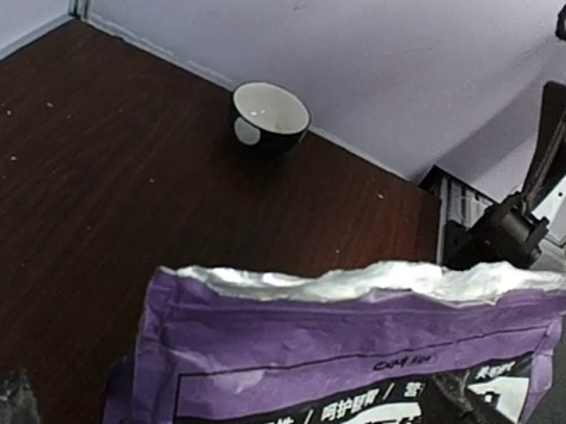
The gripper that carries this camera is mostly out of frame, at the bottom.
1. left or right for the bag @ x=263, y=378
Right.
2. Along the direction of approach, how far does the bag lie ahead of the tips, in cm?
4.9 cm.
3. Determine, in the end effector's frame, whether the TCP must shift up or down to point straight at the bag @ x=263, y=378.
Down.
